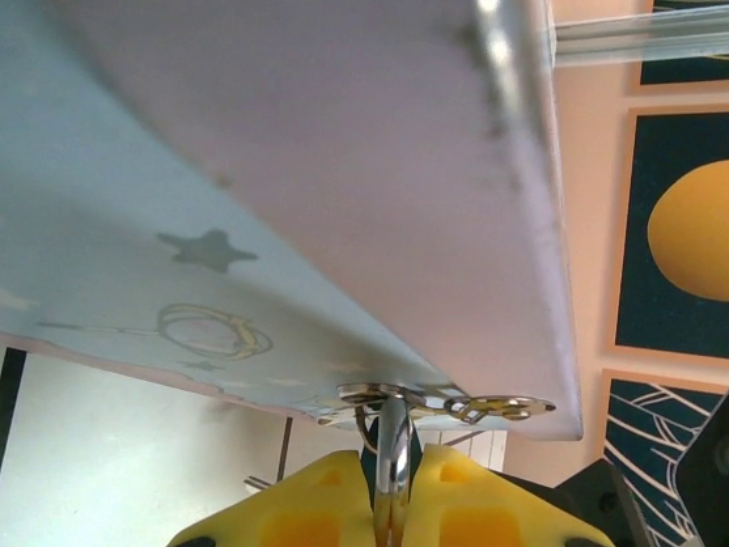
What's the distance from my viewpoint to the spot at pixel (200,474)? 14.5cm
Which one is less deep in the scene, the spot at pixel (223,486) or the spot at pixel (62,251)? The spot at pixel (62,251)
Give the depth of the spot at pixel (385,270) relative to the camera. 6.5cm
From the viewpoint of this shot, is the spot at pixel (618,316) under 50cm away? No
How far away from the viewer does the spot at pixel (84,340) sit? 9.6cm
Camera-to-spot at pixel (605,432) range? 61.9cm
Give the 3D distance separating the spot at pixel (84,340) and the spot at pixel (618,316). 66.0cm
